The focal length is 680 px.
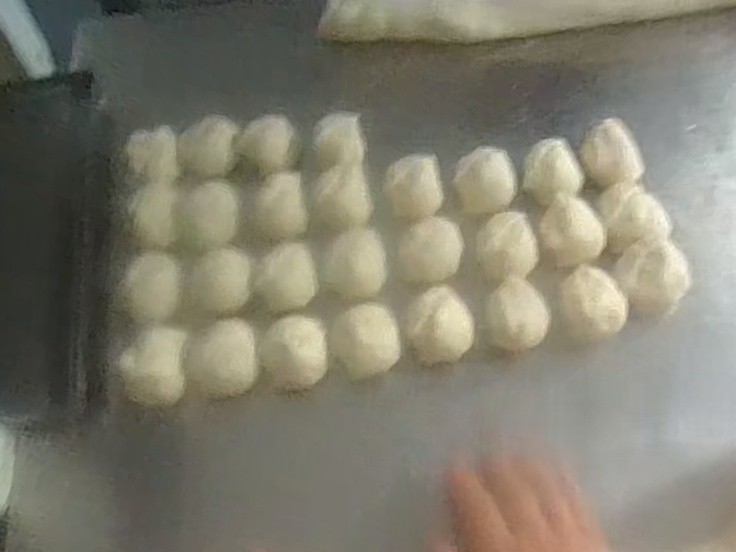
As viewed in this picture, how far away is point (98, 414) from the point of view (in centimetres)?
50.9

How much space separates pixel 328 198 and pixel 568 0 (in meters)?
0.327

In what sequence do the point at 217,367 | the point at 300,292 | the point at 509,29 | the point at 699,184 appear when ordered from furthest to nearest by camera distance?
the point at 509,29, the point at 699,184, the point at 300,292, the point at 217,367

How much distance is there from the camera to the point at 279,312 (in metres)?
0.528

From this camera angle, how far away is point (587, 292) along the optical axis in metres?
0.500

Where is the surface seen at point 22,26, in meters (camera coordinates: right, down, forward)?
(-0.318, -0.229, 0.625)

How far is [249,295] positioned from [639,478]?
311mm

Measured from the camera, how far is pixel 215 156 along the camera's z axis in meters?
0.605

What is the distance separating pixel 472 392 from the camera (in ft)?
1.638

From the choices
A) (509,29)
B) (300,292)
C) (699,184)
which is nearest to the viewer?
(300,292)

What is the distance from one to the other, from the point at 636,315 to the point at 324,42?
403 mm

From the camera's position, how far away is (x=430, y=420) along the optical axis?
49.1cm

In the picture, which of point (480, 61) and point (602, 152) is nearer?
point (602, 152)

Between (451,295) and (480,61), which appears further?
(480,61)

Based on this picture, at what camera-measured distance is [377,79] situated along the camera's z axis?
2.254ft

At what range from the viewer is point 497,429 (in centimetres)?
48.9

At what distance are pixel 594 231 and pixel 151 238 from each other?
355 millimetres

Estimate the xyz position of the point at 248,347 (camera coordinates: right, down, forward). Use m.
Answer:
(-0.087, 0.052, 0.493)

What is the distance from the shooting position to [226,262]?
529 mm

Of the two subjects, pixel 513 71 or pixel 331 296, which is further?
pixel 513 71

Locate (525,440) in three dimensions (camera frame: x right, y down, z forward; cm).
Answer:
(11.2, 11.8, 48.5)

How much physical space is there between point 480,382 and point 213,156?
30.6 centimetres

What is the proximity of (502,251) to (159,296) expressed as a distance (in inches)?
10.53
